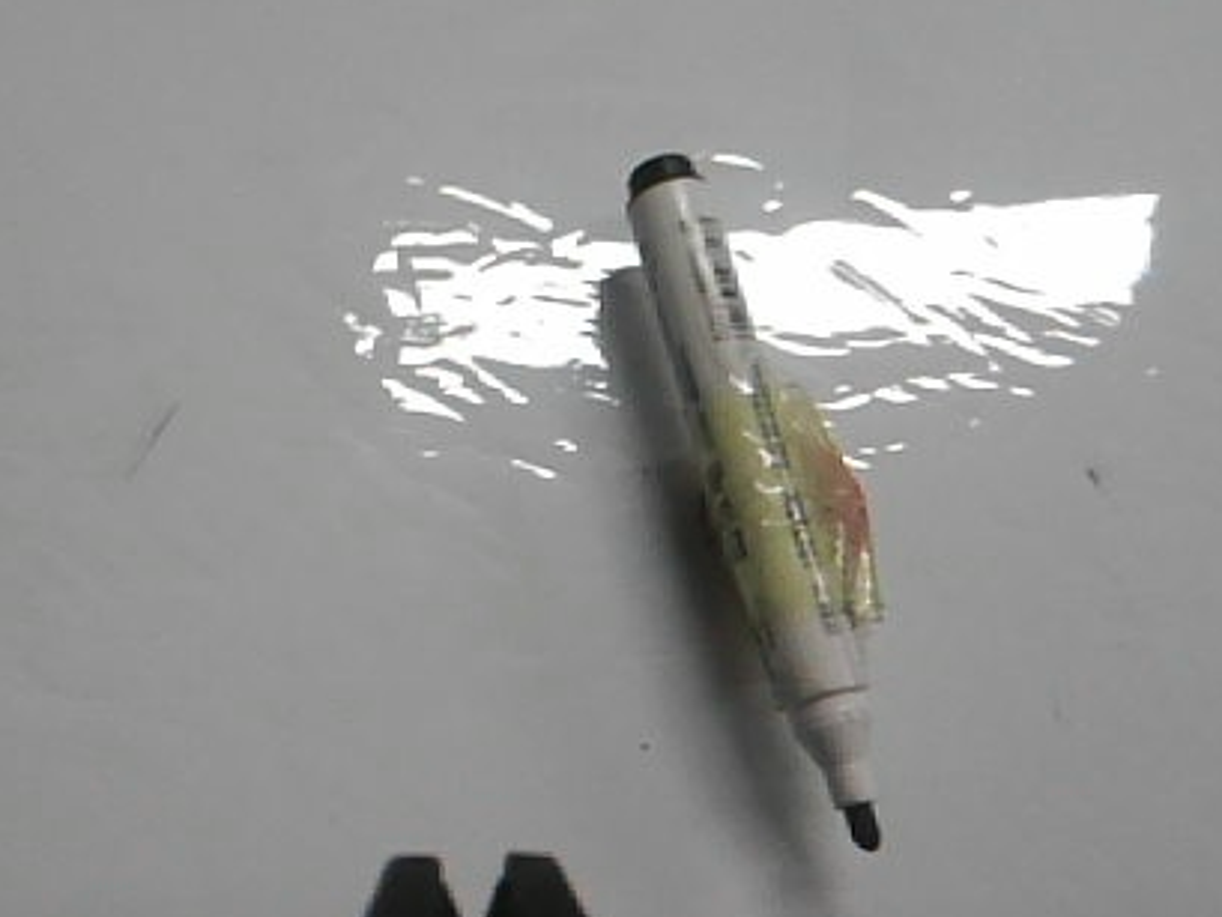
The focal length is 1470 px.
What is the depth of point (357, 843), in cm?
25.2
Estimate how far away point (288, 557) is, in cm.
26.9
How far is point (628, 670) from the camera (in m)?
0.265
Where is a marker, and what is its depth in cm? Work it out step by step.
Pixel: (781, 485)
Endpoints: (658, 155), (868, 730)
Span in pixels = √((868 − 658)² + (730 − 155)²) = 612 px
Physical span ≈ 11.0 cm
Depth = focal length × physical span ÷ span in pixels = 1470 × 11.0 ÷ 612 = 26.4 cm
